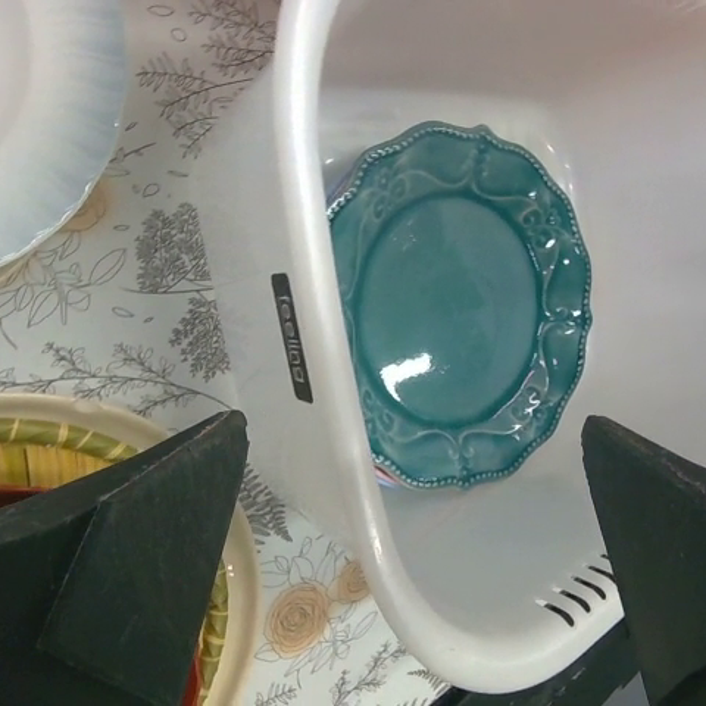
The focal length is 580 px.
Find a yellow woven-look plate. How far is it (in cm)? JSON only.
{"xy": [28, 452], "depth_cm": 20.8}
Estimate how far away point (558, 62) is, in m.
0.347
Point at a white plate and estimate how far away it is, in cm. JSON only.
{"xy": [41, 77], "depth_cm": 19.9}
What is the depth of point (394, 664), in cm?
36.3
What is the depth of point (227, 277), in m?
0.240
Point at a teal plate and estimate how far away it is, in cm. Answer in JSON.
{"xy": [464, 264], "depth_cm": 33.6}
